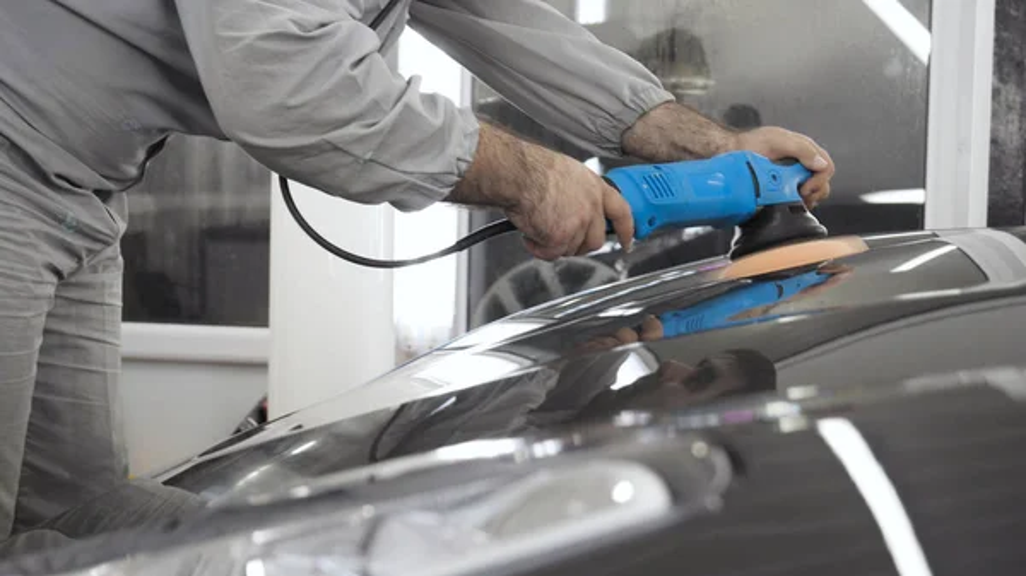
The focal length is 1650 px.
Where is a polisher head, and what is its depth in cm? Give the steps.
Position in the image: (777, 229)
Edge pixels: (734, 241), (814, 217)
Apparent span = √((814 − 734)² + (241 − 217)²) = 84 px
True span ≈ 9.5 cm
Depth = focal length × true span / apparent span = 1650 × 9.5 / 84 = 186.6 cm
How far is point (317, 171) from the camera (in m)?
1.66
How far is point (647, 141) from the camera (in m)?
2.08
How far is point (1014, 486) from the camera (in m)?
1.15
